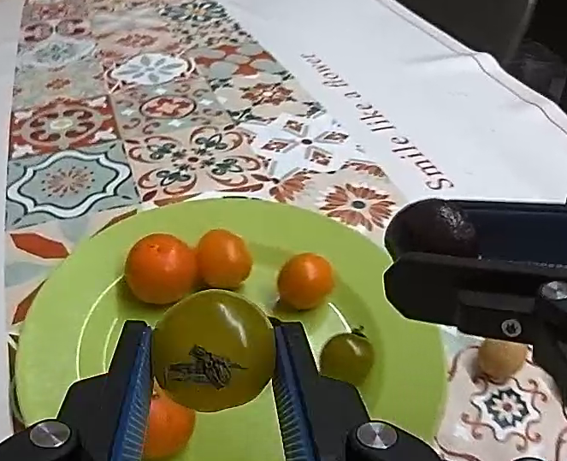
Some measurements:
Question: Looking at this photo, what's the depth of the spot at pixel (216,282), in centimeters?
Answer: Close to 29.1 centimeters.

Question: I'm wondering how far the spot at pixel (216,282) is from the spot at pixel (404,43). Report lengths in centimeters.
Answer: It's about 50.6 centimeters.

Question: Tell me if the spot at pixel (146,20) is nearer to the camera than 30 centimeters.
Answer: no

